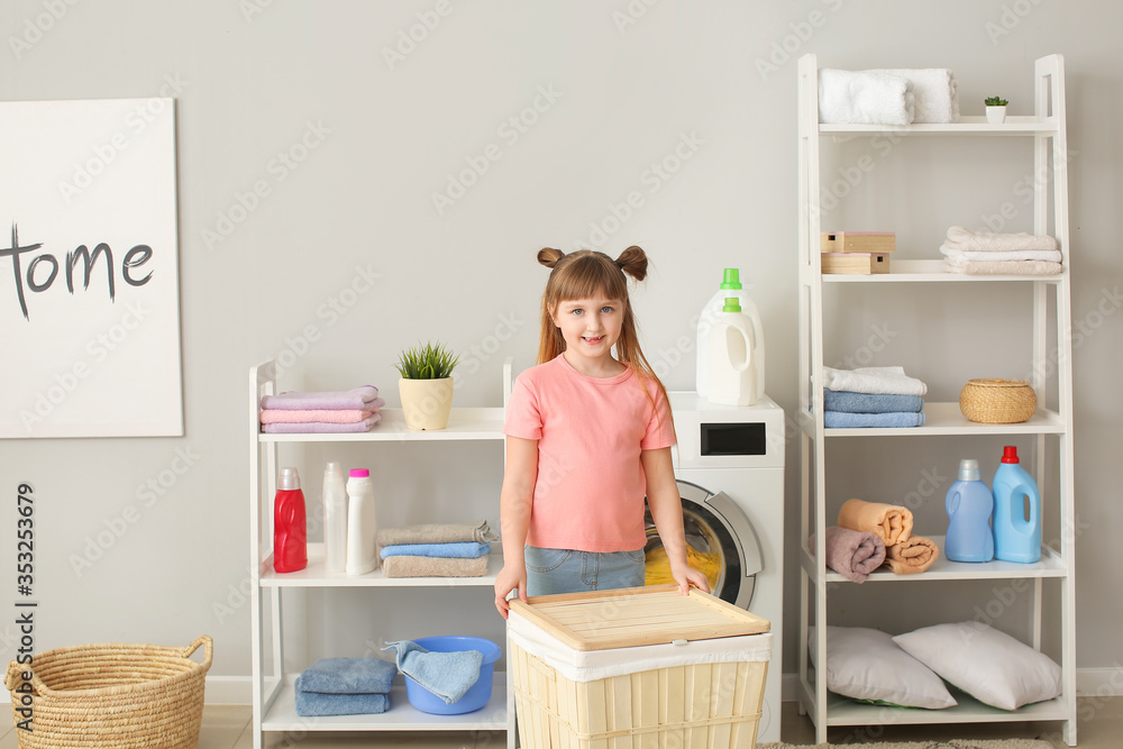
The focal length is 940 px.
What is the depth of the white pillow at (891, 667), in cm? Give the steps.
Endpoints: (827, 683), (955, 699)
Real span ≈ 32.0 cm
Span in pixels = √((955 − 827)² + (699 − 683)²) = 129 px
Depth = focal length × real span / span in pixels = 940 × 32.0 / 129 = 233.2 cm
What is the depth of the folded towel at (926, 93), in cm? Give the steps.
Endpoints: (865, 71), (952, 71)
Real span ≈ 20.9 cm
Span in pixels = 952 − 865 = 87 px
Depth = focal length × real span / span in pixels = 940 × 20.9 / 87 = 225.8 cm
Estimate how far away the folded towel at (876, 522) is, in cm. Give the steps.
Endpoints: (838, 515), (911, 530)
Real span ≈ 18.0 cm
Span in pixels = √((911 − 838)² + (530 − 515)²) = 75 px
Depth = focal length × real span / span in pixels = 940 × 18.0 / 75 = 225.6 cm
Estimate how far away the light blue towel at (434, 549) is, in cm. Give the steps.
Endpoints: (380, 551), (490, 549)
Real span ≈ 26.4 cm
Span in pixels = √((490 − 380)² + (551 − 549)²) = 110 px
Depth = focal length × real span / span in pixels = 940 × 26.4 / 110 = 225.6 cm
